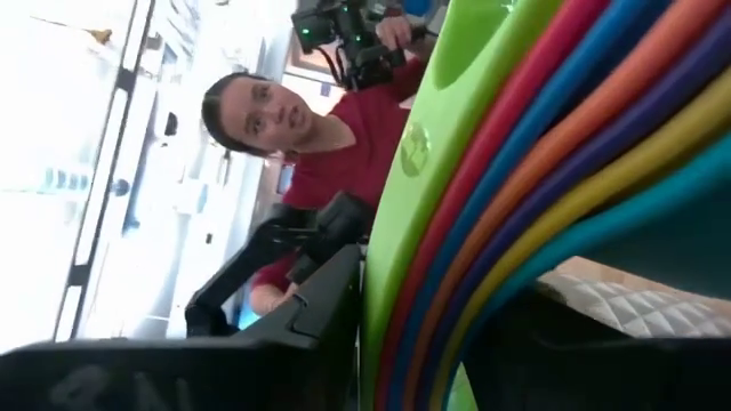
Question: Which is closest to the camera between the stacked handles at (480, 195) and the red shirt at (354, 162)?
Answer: the stacked handles

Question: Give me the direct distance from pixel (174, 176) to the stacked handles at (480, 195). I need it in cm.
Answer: approximately 369.3 cm

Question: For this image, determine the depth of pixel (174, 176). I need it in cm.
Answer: approximately 331.1 cm

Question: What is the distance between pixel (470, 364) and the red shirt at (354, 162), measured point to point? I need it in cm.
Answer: approximately 77.9 cm

